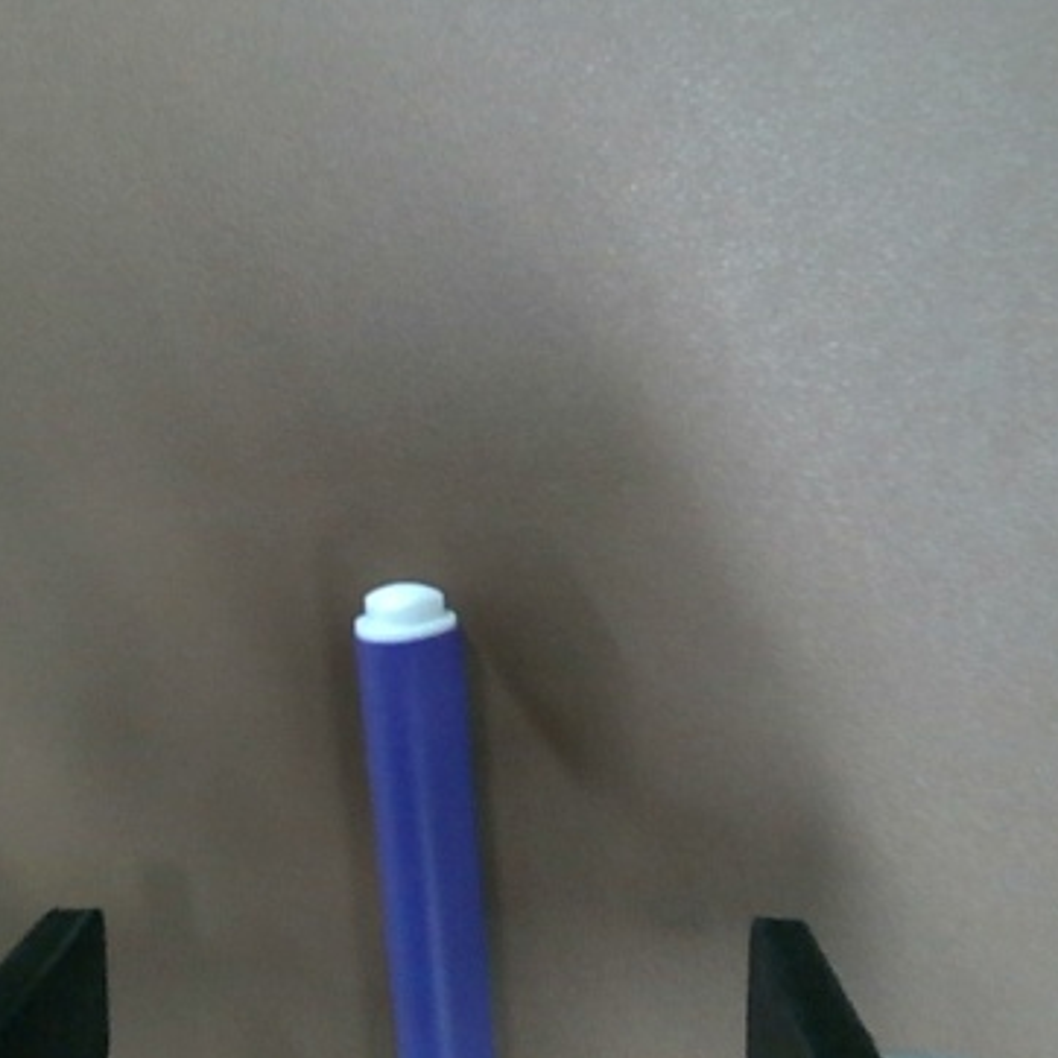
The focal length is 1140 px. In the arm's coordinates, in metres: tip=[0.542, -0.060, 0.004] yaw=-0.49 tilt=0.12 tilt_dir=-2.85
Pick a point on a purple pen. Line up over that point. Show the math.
Purple pen: at (410, 650)
Going straight down, the gripper lands at: (435, 921)
Error right in the picture ~ -0.002 m
Error up in the picture ~ 0.043 m
Picture right, in the arm's axes = (cos(yaw), sin(yaw)) = (cos(-0.49), sin(-0.49)) = (0.882, -0.471)
Picture up, in the arm's axes = (-sin(yaw), cos(yaw)) = (0.471, 0.882)
Move = error right * picture right + error up * picture up = -0.002 * (0.882, -0.471) + 0.043 * (0.471, 0.882) = (0.018, 0.039) m
Goal = tip + move = (0.542, -0.060) + (0.018, 0.039) = (0.560, -0.021) m
Distance to move = sqrt(0.018**2 + 0.039**2) = 0.043 m
Lined up before moving (within 0.02 m)? 0.043 >= 0.02, so no
